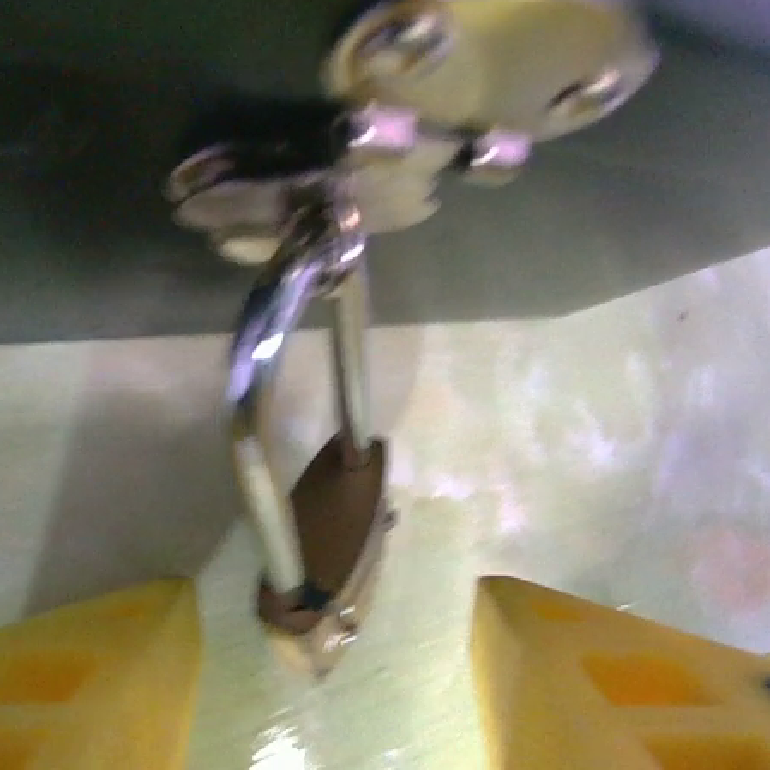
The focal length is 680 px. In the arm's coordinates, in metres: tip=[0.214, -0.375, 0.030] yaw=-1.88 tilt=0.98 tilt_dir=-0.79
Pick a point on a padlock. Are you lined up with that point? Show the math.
Padlock: pixel (335, 522)
Spot straight below the gripper: (333, 568)
Gap right in the image ≈ -0.005 m
Gap up in the image ≈ 0.006 m
Image right, in the arm's axes = (cos(yaw), sin(yaw)) = (cos(-1.88), sin(-1.88)) = (-0.304, -0.953)
Image up, in the arm's axes = (-sin(yaw), cos(yaw)) = (0.953, -0.304)
Move = gap right · image right + gap up · image up = -0.005 · (-0.304, -0.953) + 0.006 · (0.953, -0.304) = (0.007, 0.003) m
New position = tip + move = (0.214, -0.375) + (0.007, 0.003) = (0.221, -0.372) m
Length of the move = √(0.007² + 0.003²) = 0.008 m
Lined up (within 0.02 m)? 0.008 < 0.02, so yes
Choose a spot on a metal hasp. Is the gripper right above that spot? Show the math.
Metal hasp: pixel (463, 76)
Spot straight below the gripper: (333, 568)
Gap right in the image ≈ -0.027 m (as if seen from straight overhead; perspective puts the point's pixel right of the landing spot)
Gap up in the image ≈ 0.032 m
Image right, in the arm's axes = (cos(yaw), sin(yaw)) = (cos(-1.88), sin(-1.88)) = (-0.304, -0.953)
Image up, in the arm's axes = (-sin(yaw), cos(yaw)) = (0.953, -0.304)
Move = gap right · image right + gap up · image up = -0.027 · (-0.304, -0.953) + 0.032 · (0.953, -0.304) = (0.039, 0.016) m
New position = tip + move = (0.214, -0.375) + (0.039, 0.016) = (0.253, -0.359) m
Length of the move = √(0.039² + 0.016²) = 0.042 m
Lined up (within 0.02 m)? 0.042 ≥ 0.02, so no
